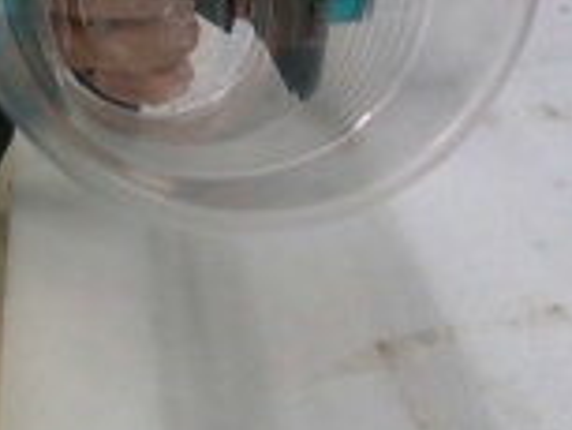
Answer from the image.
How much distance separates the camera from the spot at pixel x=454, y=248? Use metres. Approximately 0.351 m
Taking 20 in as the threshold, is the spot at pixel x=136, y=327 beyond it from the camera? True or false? False
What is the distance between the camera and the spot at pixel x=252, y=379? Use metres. Approximately 0.298 m
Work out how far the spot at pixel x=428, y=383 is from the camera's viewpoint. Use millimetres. Approximately 295 mm
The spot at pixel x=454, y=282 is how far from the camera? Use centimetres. Approximately 33.5 cm
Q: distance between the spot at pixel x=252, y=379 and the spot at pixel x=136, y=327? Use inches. Approximately 2.1 in
